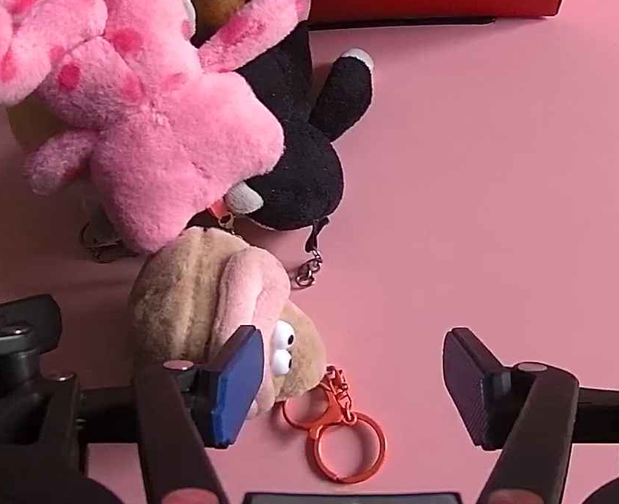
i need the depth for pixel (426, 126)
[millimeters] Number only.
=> 274
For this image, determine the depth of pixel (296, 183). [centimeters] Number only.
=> 22.0
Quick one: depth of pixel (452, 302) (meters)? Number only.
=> 0.231
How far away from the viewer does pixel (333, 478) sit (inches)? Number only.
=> 8.1
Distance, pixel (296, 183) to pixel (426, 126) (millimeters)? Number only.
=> 93
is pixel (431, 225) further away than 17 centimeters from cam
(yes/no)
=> yes
